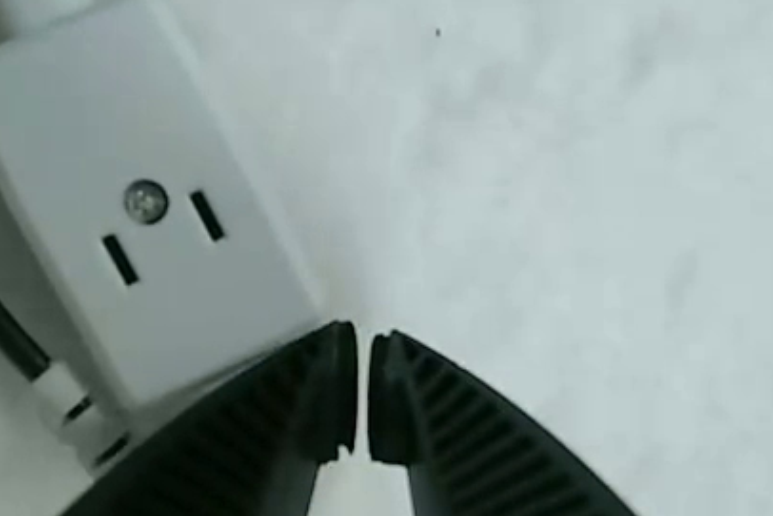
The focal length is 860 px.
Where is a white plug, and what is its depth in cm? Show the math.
Location: (176, 271)
Edge pixels: (22, 226), (220, 120)
Span in pixels = √((220 - 22)² + (226 - 120)²) = 225 px
Actual span ≈ 2.9 cm
Depth = focal length × actual span / span in pixels = 860 × 2.9 / 225 = 11.1 cm
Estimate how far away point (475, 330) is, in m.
0.137
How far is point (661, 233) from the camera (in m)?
0.141
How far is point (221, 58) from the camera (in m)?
0.129
